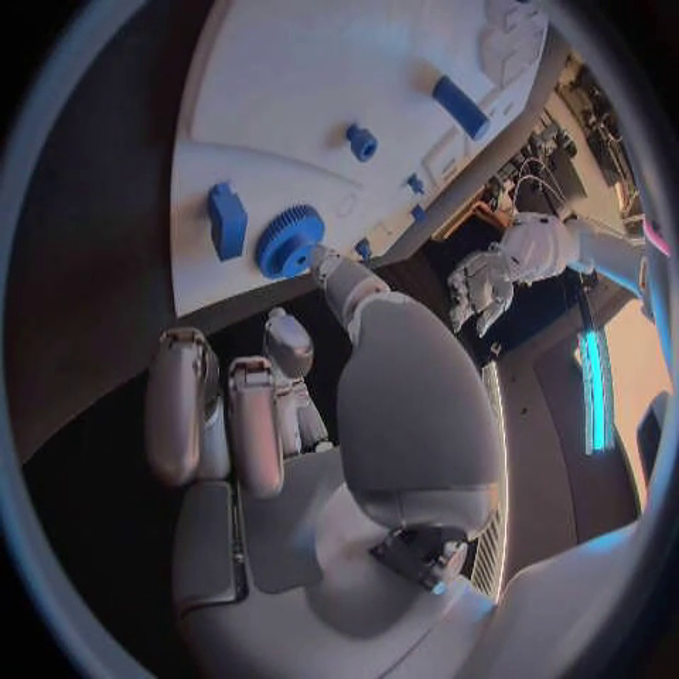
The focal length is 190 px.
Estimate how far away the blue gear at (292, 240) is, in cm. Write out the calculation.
Actual span ≈ 5.5 cm
Opposite edges: (261, 273), (318, 215)
Span in the image = sqrt((318 - 261)^2 + (273 - 215)^2) = 81 px
Distance = focal length * actual span / span in the image = 190 * 5.5 / 81 = 12.9 cm
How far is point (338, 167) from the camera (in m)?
0.116
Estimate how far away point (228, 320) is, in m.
0.190
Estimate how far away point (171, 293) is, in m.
0.106
